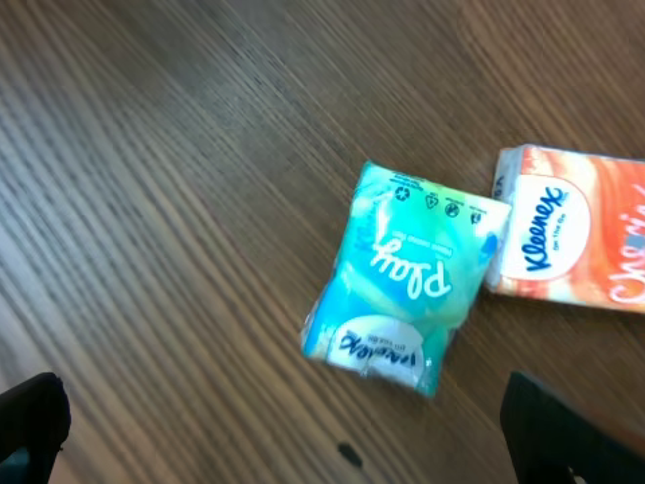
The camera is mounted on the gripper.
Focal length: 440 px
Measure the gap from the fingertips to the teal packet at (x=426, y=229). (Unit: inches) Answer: 2.9 inches from the fingertips.
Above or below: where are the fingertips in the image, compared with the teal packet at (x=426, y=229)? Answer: In the image, the fingertips are below the teal packet at (x=426, y=229).
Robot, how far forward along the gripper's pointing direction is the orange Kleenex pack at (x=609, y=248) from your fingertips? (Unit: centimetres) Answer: 5.8 centimetres forward.
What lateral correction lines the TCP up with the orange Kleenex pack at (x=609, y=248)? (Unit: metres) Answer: Best guess: 0.108 metres to the right.
